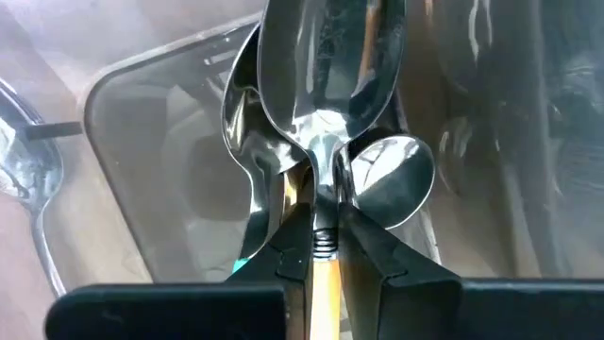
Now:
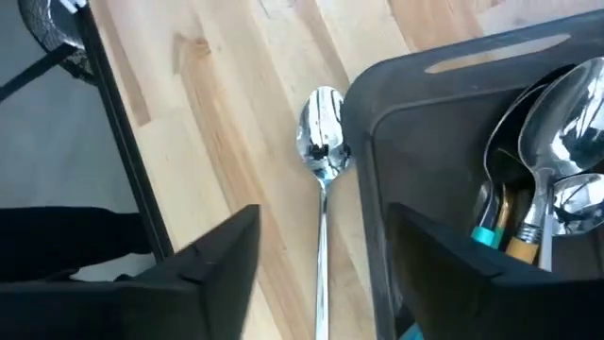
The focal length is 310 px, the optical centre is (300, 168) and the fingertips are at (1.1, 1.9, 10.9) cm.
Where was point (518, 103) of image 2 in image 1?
[245, 44]
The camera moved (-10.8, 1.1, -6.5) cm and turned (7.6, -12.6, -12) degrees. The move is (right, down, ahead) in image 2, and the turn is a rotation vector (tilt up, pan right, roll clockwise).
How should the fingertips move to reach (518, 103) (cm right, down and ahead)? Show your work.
Match in image 1: (245, 44)
Lens distortion: small
With the camera's turn undone = (245, 44) rotated by (-7.6, 12.6, 12) degrees = (336, 89)
Shift in x = 336 - 518 = -182 px
Pixels from centre = 336 - 300 = 36 px
Depth = (focal length · move right - pixels from centre · move ahead) / shift = (310 · (-10.8) - 36 · (-6.5)) / (-182) = (-3348 - (-234)) / (-182) = -3114 / (-182) = 17.1 cm
Right of the camera ≈ 12.2 cm
Down from the camera ≈ -3.6 cm
Offset = (right, down, depth) - fingertips = (12.2, -3.6, 17.1) - (1.1, 1.9, 10.9) = (11.1, -5.5, 6.2) cm
Is that point where the fingertips would close? no
